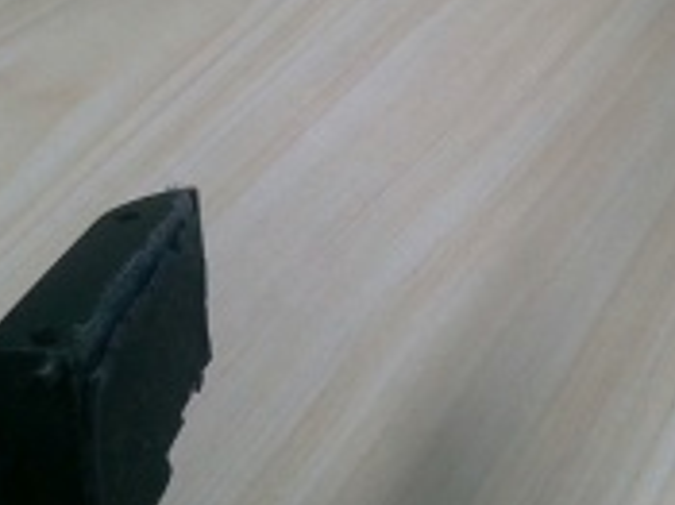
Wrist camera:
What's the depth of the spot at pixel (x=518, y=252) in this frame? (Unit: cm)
19.3 centimetres
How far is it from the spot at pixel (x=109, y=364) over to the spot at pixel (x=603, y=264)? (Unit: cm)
14.4 centimetres
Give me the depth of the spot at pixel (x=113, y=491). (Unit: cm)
7.6 centimetres
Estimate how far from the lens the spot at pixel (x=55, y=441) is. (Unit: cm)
7.2 centimetres
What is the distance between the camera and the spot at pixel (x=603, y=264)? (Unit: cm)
19.3 centimetres
